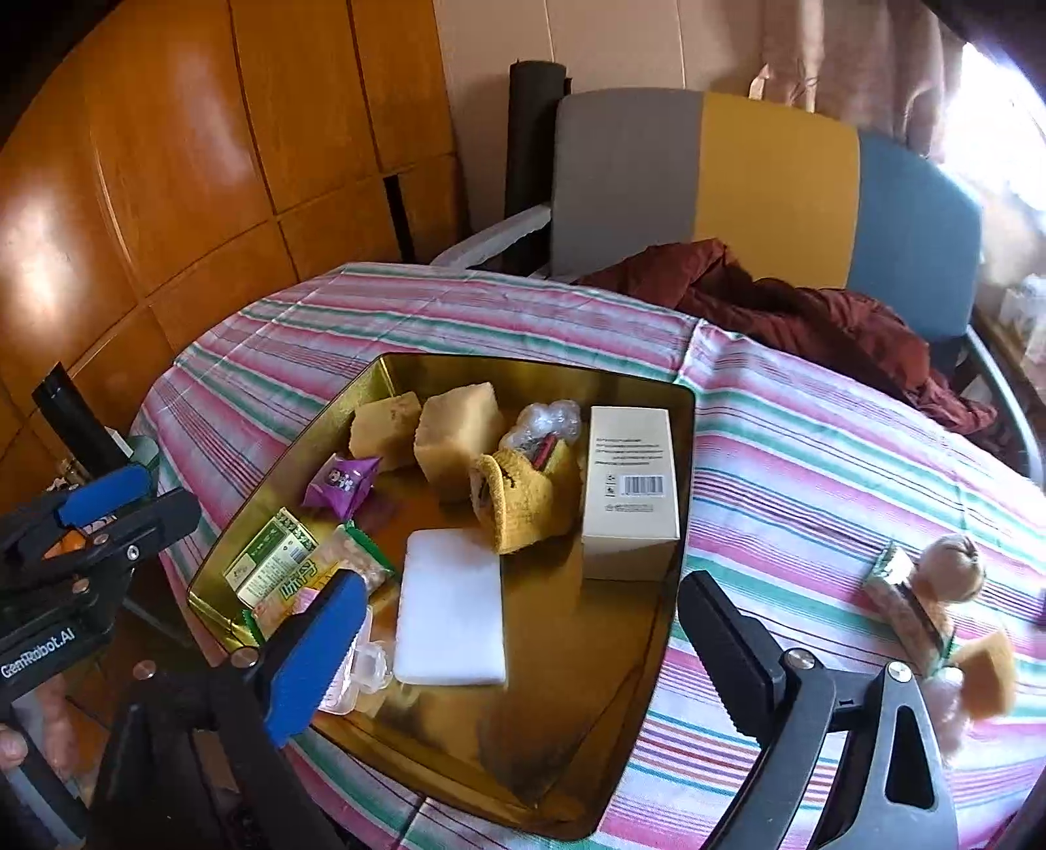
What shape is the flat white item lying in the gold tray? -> Rectangular, with rounded corners
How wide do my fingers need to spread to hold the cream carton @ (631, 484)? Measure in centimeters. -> 4.9
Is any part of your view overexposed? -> Yes, the window area at the upper right is washed out by bright light.
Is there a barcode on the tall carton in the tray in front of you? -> Yes, there is.
